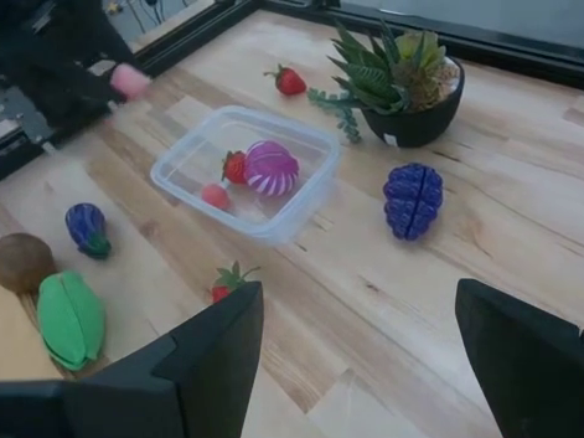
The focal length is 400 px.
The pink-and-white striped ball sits 375 mm from the camera.
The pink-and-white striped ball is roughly 51 mm across.
